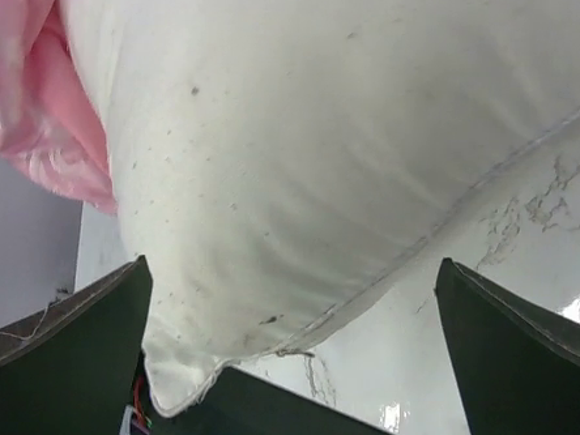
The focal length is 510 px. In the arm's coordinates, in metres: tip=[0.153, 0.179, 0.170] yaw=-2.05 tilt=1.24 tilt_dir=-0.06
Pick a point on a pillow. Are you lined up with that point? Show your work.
Pillow: pixel (379, 85)
Where the gripper would land if it went straight down: (405, 278)
Offset right in the image ~ 0.025 m (measured parallel to the ground, though from here the point appears left of the landing spot)
Offset up in the image ~ 0.054 m
Image right, in the arm's axes = (cos(yaw), sin(yaw)) = (cos(-2.05), sin(-2.05)) = (-0.461, -0.887)
Image up, in the arm's axes = (-sin(yaw), cos(yaw)) = (0.887, -0.461)
Move = offset right * image right + offset up * image up = 0.025 * (-0.461, -0.887) + 0.054 * (0.887, -0.461) = (0.036, -0.047) m
Target = tip + move = (0.153, 0.179) + (0.036, -0.047) = (0.189, 0.132) m
Length of the move = sqrt(0.036**2 + (-0.047)**2) = 0.059 m
Lined up (within 0.02 m)? 0.059 >= 0.02, so no
